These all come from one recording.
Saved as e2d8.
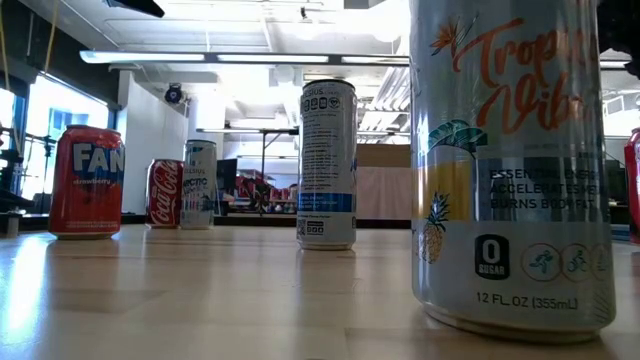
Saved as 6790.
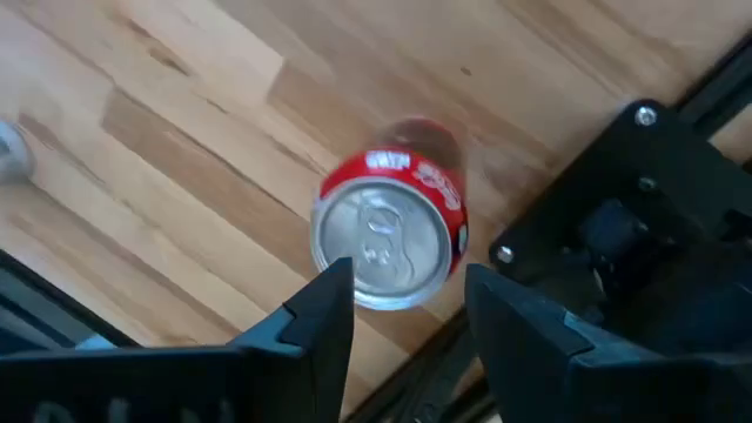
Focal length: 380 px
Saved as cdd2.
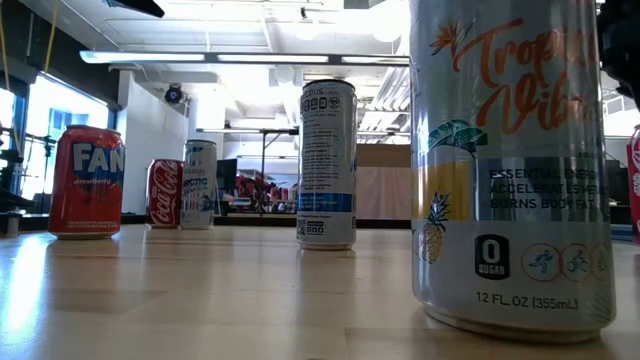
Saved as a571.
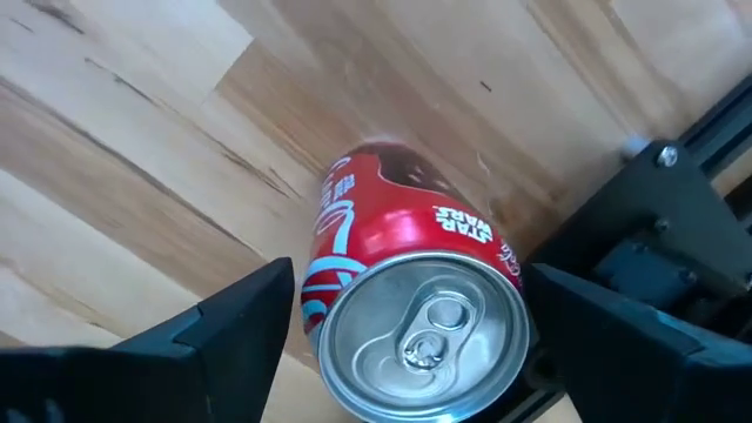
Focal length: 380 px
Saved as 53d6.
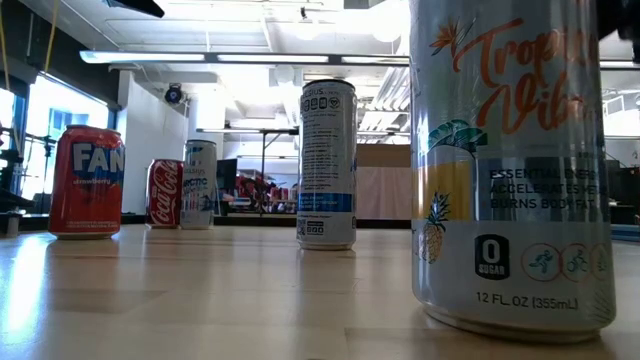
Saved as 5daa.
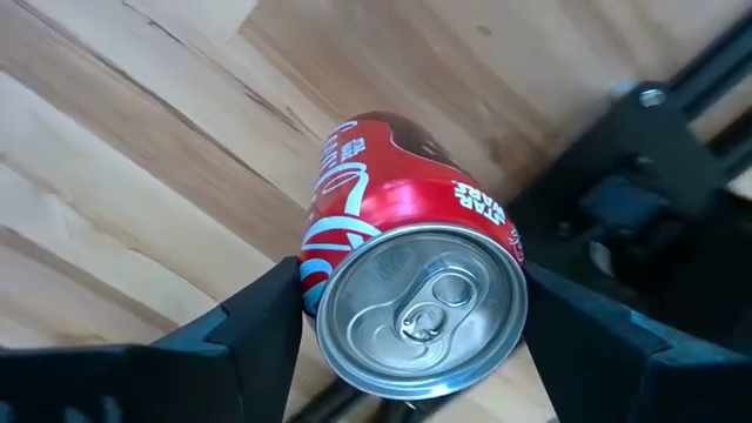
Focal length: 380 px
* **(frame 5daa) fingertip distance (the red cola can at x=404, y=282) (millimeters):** 20
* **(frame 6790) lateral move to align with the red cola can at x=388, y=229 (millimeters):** left by 9
